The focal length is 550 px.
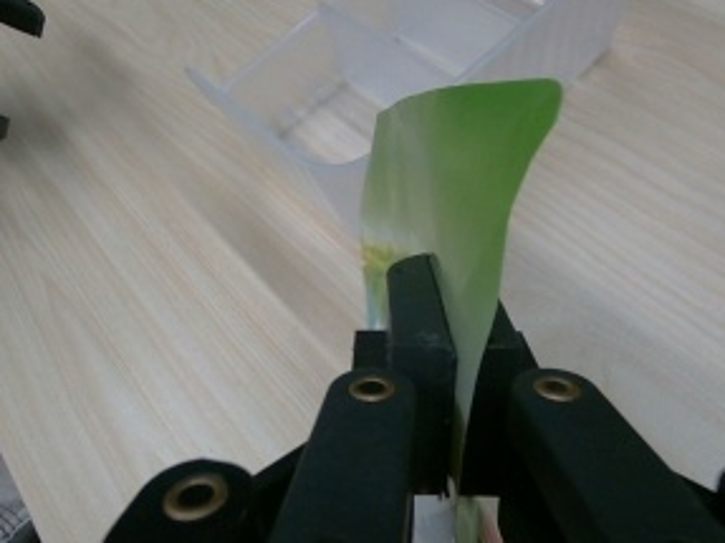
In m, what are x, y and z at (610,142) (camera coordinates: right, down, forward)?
(0.142, -0.074, 0.308)

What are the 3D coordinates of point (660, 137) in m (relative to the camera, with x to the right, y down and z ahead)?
(0.169, -0.076, 0.303)

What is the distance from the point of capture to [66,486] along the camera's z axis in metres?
0.287

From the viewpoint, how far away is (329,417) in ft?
0.221

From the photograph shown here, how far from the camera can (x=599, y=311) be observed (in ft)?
0.870

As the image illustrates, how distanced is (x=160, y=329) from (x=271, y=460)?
0.105m

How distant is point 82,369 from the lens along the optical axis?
31.8 centimetres

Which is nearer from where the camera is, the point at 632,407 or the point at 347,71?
the point at 632,407

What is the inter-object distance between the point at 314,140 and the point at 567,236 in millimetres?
171

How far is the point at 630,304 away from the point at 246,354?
19.9cm

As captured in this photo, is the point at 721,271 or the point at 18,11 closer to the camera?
the point at 721,271

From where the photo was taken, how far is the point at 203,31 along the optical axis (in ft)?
1.426

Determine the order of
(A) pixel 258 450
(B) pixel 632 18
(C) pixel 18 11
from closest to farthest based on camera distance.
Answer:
(A) pixel 258 450
(B) pixel 632 18
(C) pixel 18 11

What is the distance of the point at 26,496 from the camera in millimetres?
289

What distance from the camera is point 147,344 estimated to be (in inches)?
12.40

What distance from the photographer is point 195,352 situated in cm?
30.6

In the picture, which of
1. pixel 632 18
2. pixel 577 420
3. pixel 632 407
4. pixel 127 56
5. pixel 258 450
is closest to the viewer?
pixel 577 420

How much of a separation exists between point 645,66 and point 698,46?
0.115ft

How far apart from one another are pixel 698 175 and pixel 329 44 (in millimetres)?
234

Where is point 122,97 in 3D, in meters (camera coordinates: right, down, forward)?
(-0.182, -0.133, 0.422)

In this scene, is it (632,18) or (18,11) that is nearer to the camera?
(632,18)

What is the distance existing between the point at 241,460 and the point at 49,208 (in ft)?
0.777

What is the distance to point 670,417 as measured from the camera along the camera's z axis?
0.778 ft
